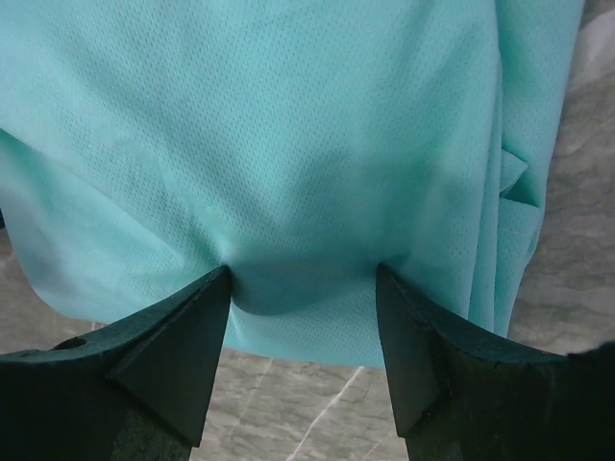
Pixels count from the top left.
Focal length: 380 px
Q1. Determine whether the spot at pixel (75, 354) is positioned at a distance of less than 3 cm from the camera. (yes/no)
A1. No.

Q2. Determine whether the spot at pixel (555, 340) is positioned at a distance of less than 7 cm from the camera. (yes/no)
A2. No.

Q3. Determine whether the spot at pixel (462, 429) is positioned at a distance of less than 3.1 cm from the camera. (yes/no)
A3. No.

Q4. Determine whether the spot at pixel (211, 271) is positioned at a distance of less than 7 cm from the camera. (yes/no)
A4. No.

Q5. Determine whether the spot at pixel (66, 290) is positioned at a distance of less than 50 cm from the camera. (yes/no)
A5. Yes.

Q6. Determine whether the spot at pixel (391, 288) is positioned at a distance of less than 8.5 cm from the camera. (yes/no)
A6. No.

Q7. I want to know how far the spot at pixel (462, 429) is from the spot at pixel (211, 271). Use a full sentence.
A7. In the real scene, the spot at pixel (462, 429) and the spot at pixel (211, 271) are separated by 10.1 cm, point to point.

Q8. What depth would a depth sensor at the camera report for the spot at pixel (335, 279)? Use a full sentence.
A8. In this image, the depth of the spot at pixel (335, 279) is roughly 13.9 cm.

